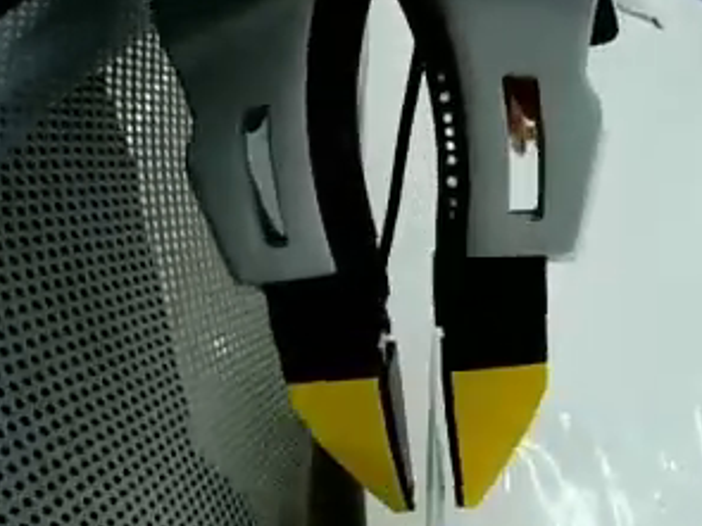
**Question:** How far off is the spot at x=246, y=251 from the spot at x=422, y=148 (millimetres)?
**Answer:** It's about 236 millimetres.

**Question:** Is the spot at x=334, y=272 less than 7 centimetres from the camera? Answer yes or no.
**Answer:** no

